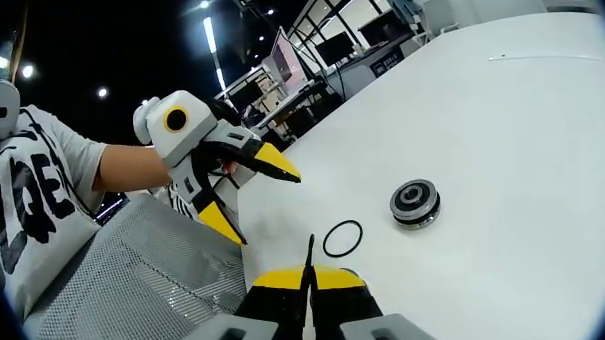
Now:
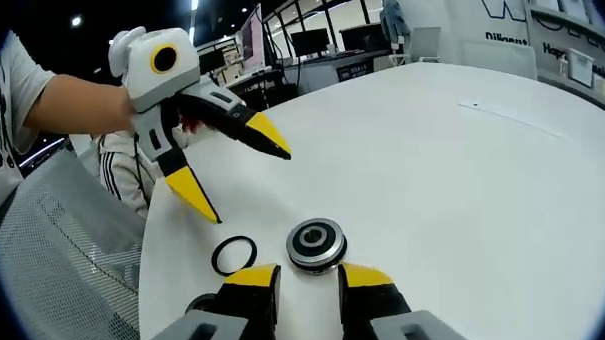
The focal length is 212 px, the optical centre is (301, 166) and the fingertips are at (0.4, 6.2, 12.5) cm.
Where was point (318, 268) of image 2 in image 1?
[419, 221]
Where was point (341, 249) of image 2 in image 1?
[435, 201]
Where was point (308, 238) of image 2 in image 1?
[407, 196]
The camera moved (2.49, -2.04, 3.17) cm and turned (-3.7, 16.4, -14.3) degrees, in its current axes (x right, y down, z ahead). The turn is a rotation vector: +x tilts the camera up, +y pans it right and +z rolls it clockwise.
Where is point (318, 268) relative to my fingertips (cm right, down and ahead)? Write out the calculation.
Same point in image 1: (419, 221)
Lens distortion: large, but it has little effect on this depth
Without the rotation = (419, 221) rotated by (3.7, -16.4, 14.3) degrees = (335, 219)
Shift in y = 219 − 268 = -49 px
Pixels from centre = 219 − 166 = 53 px
Depth = (focal length × move down − pixels from centre × move ahead) ÷ shift = (212 × (-2.04) − 53 × 3.17) ÷ (-49) = (-432.48 − 168.01) ÷ (-49) = -600.49 ÷ (-49) = 12.3 cm
Right of the camera ≈ 1.0 cm
Down from the camera ≈ 6.6 cm
Offset = (right, down, depth) − fingertips = (1.0, 6.6, 12.3) − (0.4, 6.2, 12.5) = (0.6, 0.4, -0.2) cm
Between the fingers? yes
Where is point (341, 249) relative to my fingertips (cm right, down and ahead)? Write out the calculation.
Same point in image 1: (435, 201)
Lens distortion: too large to triangulate
Depth by eye ≈ 13.6 cm
Right of the camera ≈ 2.7 cm
Down from the camera ≈ 5.7 cm
Offset = (right, down, depth) − fingertips = (2.7, 5.7, 13.6) − (0.4, 6.2, 12.5) = (2.3, -0.5, 1.1) cm
Between the fingers? maybe
